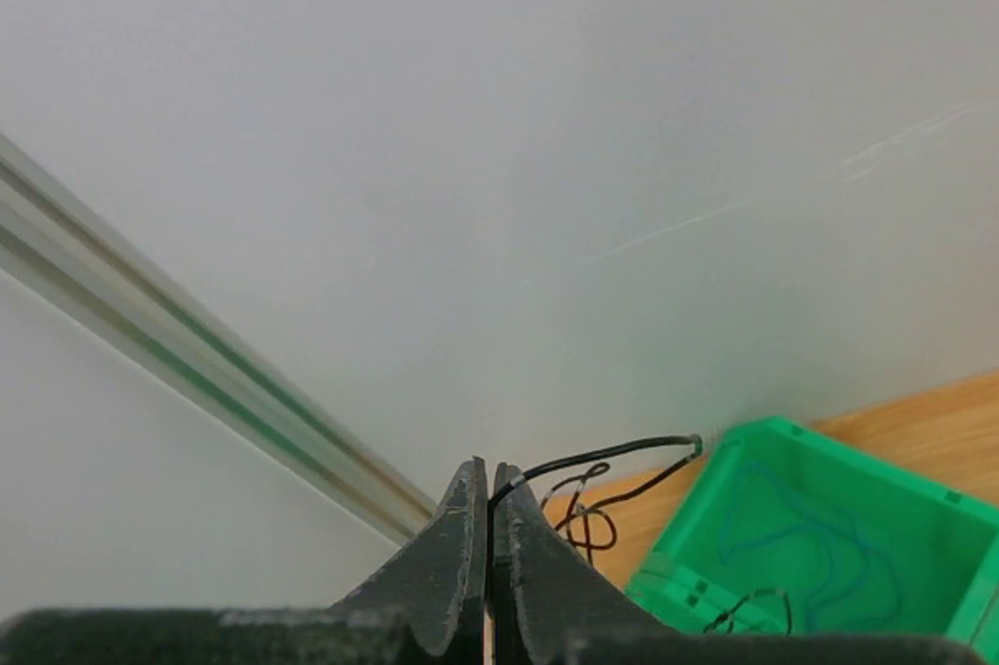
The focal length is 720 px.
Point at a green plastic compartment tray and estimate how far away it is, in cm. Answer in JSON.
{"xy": [803, 520], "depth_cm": 47.8}
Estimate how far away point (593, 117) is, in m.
0.294
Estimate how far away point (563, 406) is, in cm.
46.4
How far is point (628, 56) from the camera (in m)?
0.274
